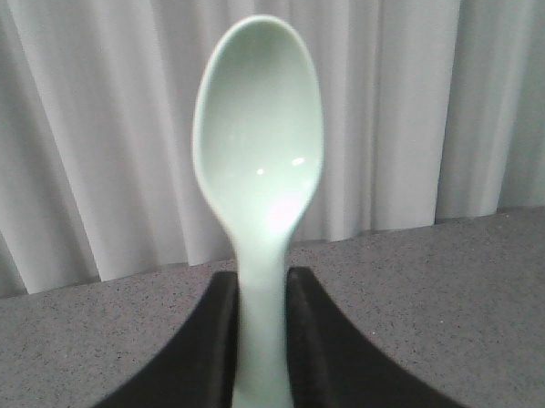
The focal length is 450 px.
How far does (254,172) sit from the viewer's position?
0.125 meters

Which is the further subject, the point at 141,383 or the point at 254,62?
the point at 254,62

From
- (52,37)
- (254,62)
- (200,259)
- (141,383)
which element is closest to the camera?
(141,383)

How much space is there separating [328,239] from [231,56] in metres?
0.702

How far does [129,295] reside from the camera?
72.0 cm

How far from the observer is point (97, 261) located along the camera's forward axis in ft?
2.395

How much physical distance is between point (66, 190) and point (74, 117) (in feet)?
0.465

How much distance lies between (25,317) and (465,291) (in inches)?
26.07

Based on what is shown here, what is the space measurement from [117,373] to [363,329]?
0.331m

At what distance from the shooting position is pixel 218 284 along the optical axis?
106mm

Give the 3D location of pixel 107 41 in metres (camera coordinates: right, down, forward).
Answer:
(-0.226, -0.223, 0.608)

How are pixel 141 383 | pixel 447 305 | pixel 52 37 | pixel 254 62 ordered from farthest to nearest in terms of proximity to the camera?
pixel 447 305 > pixel 52 37 > pixel 254 62 > pixel 141 383

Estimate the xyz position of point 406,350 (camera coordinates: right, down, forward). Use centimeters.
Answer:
(17.0, 18.7, 59.4)

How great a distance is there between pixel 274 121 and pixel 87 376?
1.904ft

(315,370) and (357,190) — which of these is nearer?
(315,370)

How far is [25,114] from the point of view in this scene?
641mm

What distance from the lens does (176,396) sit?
6.6 cm

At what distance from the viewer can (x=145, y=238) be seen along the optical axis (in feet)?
2.583

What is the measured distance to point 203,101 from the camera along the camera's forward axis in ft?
0.393

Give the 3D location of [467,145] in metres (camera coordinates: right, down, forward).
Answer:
(0.327, -0.099, 0.769)

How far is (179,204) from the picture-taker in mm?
708

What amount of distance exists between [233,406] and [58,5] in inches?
23.07

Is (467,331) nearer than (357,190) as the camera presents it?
Yes
